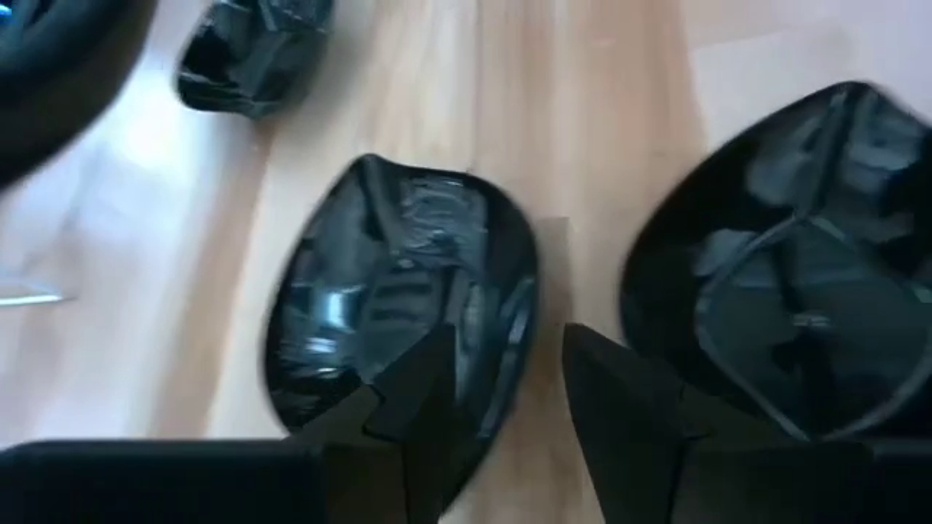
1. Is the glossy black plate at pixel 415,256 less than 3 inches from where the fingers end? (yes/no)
Yes
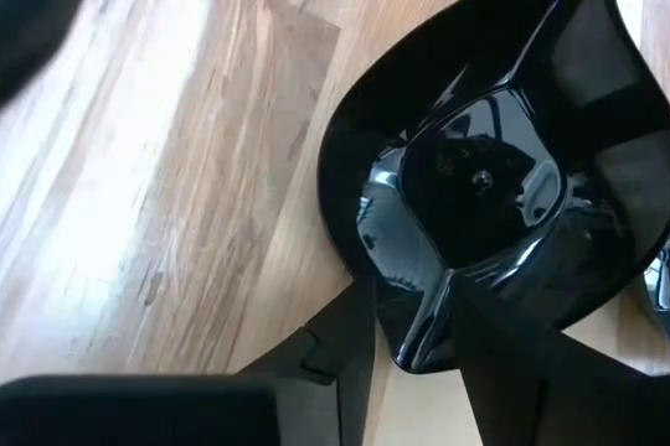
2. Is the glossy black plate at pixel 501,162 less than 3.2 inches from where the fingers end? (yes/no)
Yes
